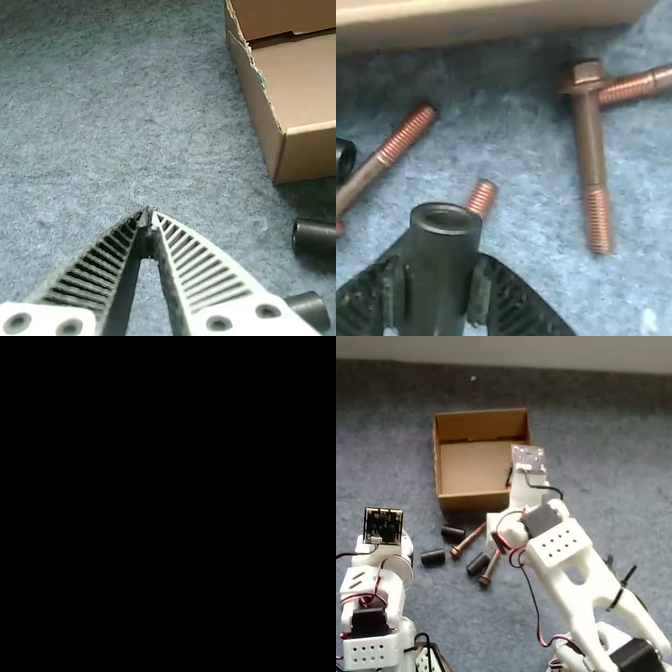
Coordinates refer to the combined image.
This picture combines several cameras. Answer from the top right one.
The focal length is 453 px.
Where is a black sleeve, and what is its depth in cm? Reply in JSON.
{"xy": [435, 267], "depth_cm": 11.1}
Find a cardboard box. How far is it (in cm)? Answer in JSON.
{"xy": [429, 14], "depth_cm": 13.3}
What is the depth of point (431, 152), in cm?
19.2
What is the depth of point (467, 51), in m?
0.183
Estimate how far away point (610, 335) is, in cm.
18.8
